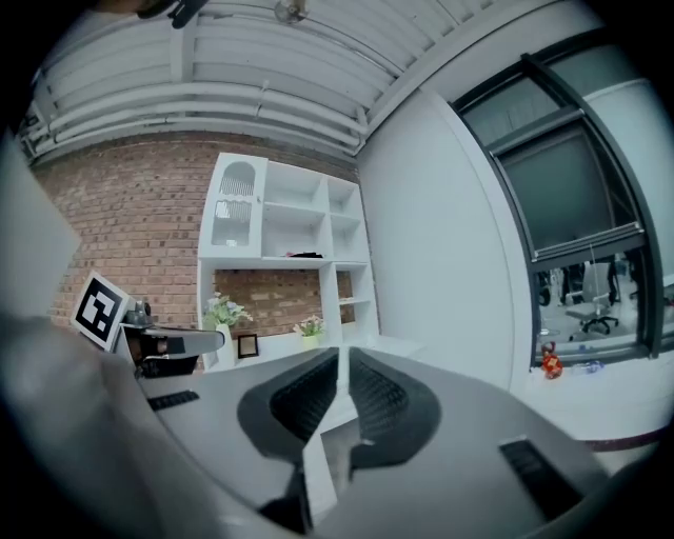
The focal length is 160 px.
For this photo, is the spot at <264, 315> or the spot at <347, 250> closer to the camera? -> spot at <264, 315>
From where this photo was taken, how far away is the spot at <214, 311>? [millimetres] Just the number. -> 584
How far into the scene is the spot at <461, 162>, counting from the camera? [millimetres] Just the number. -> 749
